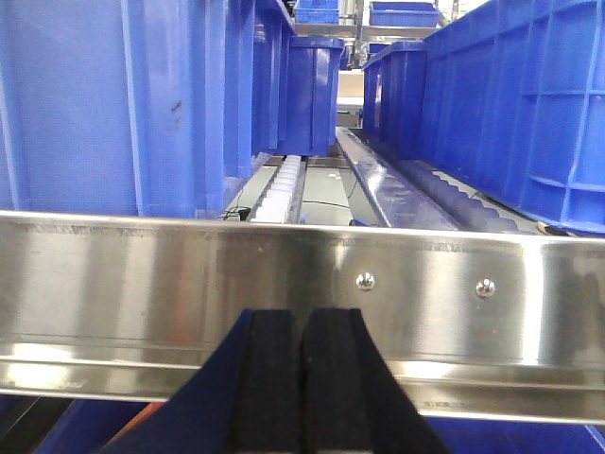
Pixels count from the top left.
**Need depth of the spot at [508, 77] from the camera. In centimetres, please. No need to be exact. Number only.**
36

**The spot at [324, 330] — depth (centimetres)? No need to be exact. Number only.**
10

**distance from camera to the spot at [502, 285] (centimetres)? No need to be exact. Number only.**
22

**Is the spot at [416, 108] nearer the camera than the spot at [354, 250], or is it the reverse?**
spot at [354, 250]

